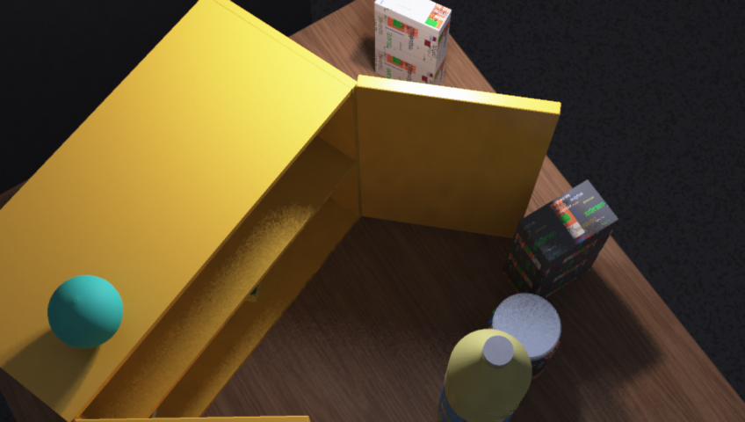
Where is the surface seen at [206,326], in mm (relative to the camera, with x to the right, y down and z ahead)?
(-188, 130, 1114)

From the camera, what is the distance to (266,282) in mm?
1317

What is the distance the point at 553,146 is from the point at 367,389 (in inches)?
49.12

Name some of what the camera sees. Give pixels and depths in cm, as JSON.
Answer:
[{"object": "box", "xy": [559, 241], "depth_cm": 115.3}]

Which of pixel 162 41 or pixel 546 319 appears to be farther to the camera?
pixel 546 319

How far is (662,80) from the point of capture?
2439 millimetres

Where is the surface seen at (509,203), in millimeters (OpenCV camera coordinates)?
(172, -9, 1242)

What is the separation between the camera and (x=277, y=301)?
1.307 meters

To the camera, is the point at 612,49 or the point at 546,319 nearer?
the point at 546,319

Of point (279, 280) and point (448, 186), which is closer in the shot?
point (448, 186)

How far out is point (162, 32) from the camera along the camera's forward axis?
1891mm

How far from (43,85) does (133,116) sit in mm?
883

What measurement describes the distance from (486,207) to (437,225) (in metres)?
0.104

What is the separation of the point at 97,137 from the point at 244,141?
0.497ft

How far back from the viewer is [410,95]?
3.388 ft

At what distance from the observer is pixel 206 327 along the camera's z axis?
3.652 ft

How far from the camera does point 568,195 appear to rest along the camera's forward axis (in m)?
1.176

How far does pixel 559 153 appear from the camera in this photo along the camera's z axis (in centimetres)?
236.3
